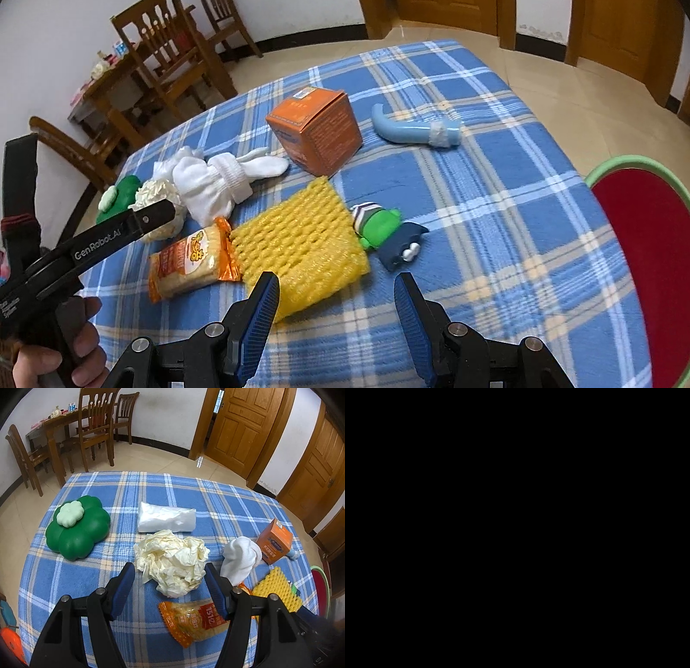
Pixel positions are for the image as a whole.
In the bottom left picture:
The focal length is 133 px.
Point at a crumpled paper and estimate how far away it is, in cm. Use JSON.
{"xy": [172, 560], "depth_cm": 10.5}
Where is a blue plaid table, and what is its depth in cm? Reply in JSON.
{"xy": [97, 577], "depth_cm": 12.2}
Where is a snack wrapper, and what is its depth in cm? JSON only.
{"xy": [194, 620], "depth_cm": 9.8}
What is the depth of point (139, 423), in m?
1.467
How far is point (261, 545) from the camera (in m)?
0.166
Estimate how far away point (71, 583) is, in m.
0.110
